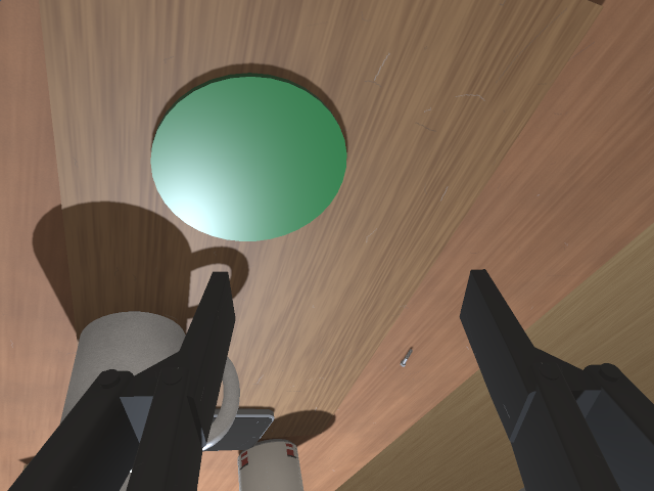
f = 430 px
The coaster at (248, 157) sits 208 millimeters from the camera.
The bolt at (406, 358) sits 393 millimeters from the camera.
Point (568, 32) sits 202 millimeters from the camera.
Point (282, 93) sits 190 millimeters from the camera.
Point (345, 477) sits 610 millimeters from the camera.
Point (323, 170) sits 223 millimeters from the camera.
